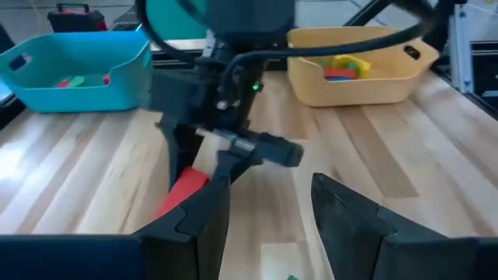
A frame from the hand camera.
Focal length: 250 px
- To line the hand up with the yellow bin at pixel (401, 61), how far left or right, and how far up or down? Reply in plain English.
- Move 0.248 m to the right and 0.039 m up.
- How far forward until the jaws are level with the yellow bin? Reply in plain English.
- About 0.355 m.
